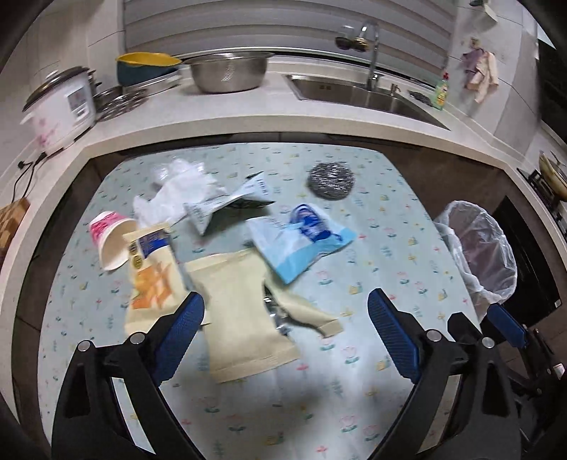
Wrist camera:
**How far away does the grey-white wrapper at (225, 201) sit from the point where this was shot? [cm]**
24.5

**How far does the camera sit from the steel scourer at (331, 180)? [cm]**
32.8

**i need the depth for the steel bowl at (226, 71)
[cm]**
46.2

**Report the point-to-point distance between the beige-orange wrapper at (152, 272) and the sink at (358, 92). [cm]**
99.8

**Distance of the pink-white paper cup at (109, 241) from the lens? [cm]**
21.9

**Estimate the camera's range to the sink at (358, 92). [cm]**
78.9

